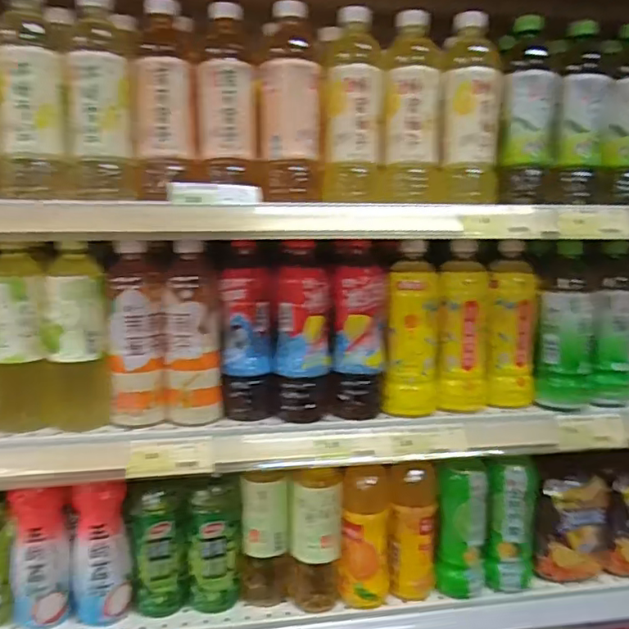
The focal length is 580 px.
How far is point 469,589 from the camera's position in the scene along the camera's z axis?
729mm

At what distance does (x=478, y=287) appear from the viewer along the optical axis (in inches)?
27.19

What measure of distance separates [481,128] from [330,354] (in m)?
0.303

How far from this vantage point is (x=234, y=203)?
1.992 ft

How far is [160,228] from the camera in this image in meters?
0.621

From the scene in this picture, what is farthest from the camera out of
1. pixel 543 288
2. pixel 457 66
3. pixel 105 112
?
pixel 543 288

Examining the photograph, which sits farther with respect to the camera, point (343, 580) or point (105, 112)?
point (343, 580)

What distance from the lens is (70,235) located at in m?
0.609

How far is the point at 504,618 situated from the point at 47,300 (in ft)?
2.326

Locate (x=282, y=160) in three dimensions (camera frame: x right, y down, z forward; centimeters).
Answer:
(-3.5, -16.5, 62.0)

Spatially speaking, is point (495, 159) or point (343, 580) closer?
point (495, 159)

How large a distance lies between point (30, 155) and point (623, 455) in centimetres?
80.0

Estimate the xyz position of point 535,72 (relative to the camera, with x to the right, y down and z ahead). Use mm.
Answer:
(243, -267, 639)

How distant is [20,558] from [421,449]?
0.480 meters

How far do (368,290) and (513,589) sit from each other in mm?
444

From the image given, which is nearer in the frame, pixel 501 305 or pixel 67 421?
pixel 67 421

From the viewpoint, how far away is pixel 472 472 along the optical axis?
730 mm

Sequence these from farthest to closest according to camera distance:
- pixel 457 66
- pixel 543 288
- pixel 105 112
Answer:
pixel 543 288 > pixel 457 66 > pixel 105 112

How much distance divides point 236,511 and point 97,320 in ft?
0.942

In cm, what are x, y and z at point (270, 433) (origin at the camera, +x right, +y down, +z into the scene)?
(-5.0, 13.7, 66.0)

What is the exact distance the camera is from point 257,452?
63.4cm

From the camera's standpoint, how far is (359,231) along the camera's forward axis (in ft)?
2.136

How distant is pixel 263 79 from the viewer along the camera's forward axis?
2.012 feet
